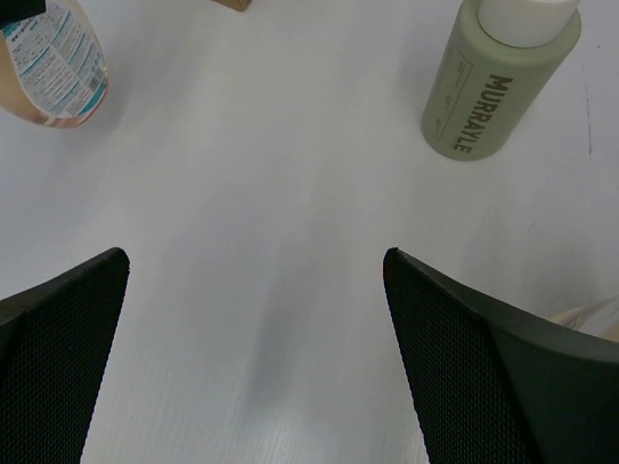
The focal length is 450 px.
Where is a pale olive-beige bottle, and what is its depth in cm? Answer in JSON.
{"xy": [516, 29], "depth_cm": 24.8}
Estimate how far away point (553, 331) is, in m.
0.082
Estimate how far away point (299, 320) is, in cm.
33.4
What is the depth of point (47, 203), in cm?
40.7
